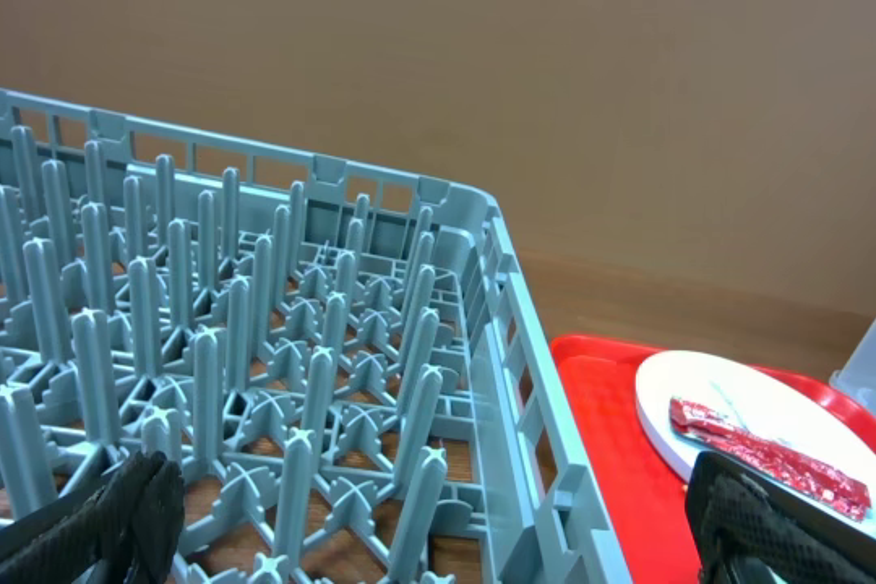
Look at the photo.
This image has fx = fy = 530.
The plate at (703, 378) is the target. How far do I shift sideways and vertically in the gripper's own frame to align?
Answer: Go 0.231 m to the right and 0.193 m down.
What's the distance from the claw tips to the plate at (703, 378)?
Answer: That's about 0.428 m.
